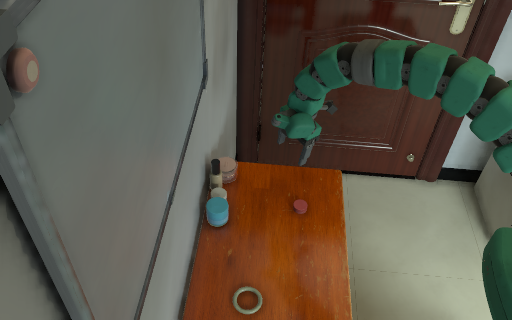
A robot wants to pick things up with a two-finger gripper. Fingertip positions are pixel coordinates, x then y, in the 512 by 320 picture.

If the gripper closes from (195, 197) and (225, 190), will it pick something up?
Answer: No

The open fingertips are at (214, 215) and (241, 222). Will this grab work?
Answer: No

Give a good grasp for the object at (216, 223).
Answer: [[203, 205], [234, 210]]

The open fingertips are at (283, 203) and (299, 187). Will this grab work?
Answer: No

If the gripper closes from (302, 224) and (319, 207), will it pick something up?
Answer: No

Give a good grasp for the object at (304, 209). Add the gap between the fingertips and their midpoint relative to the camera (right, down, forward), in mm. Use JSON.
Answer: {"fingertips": [[288, 206], [310, 210]], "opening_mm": 62, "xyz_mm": [124, 138, 1341]}

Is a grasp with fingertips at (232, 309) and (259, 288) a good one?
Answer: Yes

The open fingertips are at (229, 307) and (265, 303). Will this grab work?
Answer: Yes

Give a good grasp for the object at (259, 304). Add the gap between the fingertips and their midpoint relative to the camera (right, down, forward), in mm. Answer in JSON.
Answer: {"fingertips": [[228, 299], [265, 301]], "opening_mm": 90, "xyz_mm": [-21, 337, 1132]}

